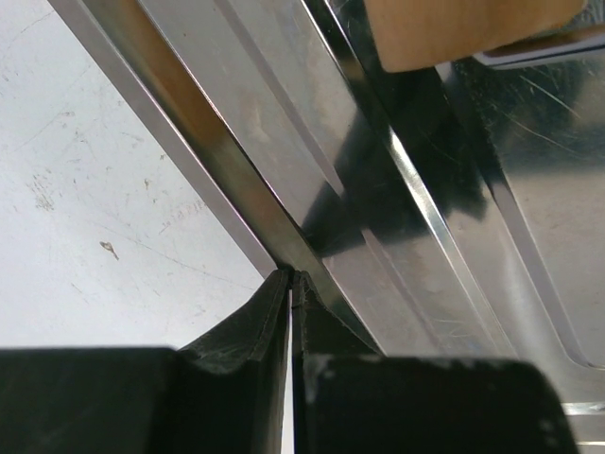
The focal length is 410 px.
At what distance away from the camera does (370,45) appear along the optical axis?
0.104 metres

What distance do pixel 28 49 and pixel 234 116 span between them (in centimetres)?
8.2

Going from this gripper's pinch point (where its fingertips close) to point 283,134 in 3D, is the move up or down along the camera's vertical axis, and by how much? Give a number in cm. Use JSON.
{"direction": "up", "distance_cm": 4.7}

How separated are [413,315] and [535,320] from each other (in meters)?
0.041

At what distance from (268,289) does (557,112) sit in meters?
0.088

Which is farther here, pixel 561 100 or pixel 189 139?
pixel 189 139

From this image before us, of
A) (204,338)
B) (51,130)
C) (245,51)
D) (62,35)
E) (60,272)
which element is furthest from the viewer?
(60,272)

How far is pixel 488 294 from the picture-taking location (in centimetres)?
13.6

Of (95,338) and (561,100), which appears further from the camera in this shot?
(95,338)

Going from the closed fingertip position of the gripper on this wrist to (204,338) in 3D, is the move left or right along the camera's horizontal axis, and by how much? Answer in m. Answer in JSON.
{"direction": "left", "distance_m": 0.017}

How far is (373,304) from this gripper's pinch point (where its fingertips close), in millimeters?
33

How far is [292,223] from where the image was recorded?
0.146 metres

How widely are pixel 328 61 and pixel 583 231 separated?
0.085 metres

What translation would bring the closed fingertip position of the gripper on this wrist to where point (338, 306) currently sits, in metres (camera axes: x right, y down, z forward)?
(0.018, 0.013, 0.013)

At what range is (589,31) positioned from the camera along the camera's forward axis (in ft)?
0.286

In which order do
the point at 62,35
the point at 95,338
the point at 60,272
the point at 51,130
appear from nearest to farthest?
the point at 62,35 < the point at 51,130 < the point at 60,272 < the point at 95,338

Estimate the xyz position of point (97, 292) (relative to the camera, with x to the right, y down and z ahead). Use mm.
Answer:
(-113, 36, 226)

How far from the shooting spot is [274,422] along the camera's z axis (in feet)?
0.308

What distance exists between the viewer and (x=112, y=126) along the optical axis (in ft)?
0.502

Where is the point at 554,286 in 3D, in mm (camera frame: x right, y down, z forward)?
(79, 19, 126)

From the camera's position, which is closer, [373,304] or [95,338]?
[373,304]

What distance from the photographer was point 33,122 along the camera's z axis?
165mm

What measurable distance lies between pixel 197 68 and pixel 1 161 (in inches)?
4.89

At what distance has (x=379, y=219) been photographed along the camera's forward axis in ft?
0.437

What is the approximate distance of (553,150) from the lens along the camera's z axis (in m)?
0.103

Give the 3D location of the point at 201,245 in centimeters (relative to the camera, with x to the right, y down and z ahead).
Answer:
(-4.3, 0.8, 17.6)

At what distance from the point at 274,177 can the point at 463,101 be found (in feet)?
0.206
